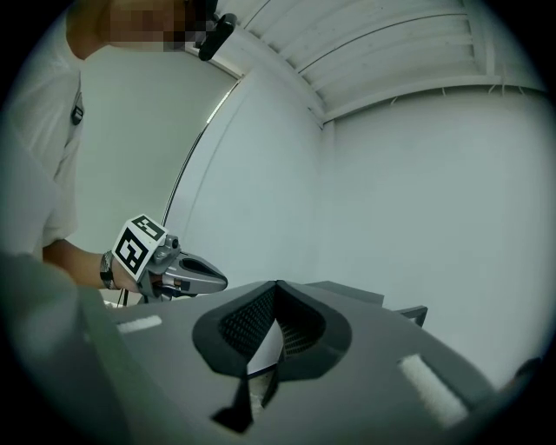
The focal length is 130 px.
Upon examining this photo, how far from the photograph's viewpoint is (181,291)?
153 mm

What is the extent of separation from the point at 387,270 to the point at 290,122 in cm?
136.9

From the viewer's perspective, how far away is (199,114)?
73.4cm

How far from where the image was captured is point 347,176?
3.470 feet

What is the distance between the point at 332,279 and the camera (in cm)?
90.0

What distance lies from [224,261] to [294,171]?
2.668 feet

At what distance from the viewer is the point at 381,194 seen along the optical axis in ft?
2.69

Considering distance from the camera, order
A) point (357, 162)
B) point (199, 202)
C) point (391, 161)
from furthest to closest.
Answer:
1. point (357, 162)
2. point (391, 161)
3. point (199, 202)

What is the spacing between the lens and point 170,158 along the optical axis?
651 millimetres

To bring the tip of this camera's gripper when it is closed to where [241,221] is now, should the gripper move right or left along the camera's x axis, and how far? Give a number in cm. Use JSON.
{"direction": "left", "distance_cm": 20.5}

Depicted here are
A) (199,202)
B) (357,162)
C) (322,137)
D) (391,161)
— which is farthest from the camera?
(322,137)

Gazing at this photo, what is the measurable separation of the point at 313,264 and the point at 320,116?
63.28 inches

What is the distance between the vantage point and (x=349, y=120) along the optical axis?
1.17m

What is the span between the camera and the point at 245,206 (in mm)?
741

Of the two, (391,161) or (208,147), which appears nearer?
(208,147)

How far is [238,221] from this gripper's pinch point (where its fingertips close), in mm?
646

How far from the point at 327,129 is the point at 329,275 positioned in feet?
4.96

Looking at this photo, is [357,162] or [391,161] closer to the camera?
[391,161]

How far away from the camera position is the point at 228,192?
679mm

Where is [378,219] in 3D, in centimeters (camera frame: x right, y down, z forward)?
(70.0, -0.2, 79.7)

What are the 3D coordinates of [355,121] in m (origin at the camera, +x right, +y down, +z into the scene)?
(0.842, -1.079, 1.118)

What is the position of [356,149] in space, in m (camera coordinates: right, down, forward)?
(0.735, -0.668, 1.049)

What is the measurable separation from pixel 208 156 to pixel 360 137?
1333mm

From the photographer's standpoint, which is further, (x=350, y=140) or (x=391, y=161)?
(x=350, y=140)

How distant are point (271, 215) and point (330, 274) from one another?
0.63 m

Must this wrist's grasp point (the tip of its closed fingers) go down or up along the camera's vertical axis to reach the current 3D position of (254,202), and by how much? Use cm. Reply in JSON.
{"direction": "up", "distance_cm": 15.9}

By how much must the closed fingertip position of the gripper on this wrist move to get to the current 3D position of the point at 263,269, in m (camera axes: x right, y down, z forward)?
(-0.090, 0.268, 0.701)
